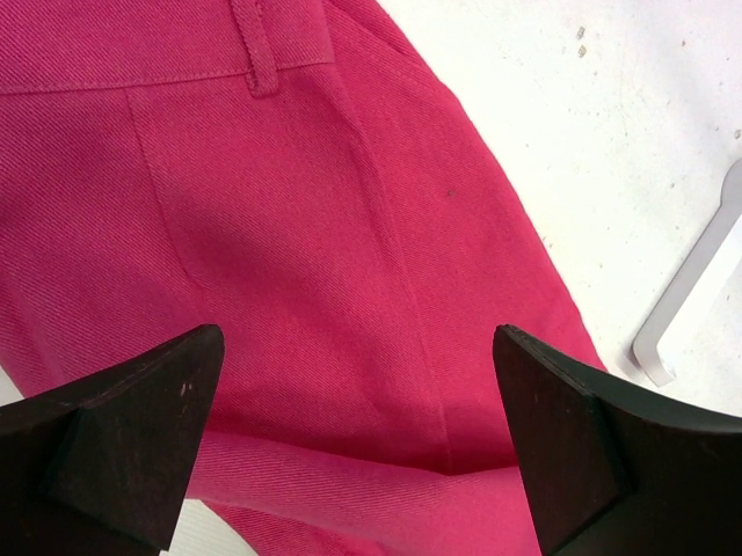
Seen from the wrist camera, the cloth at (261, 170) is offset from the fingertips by 4.9 cm left.
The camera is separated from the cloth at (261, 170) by 21.9 cm.
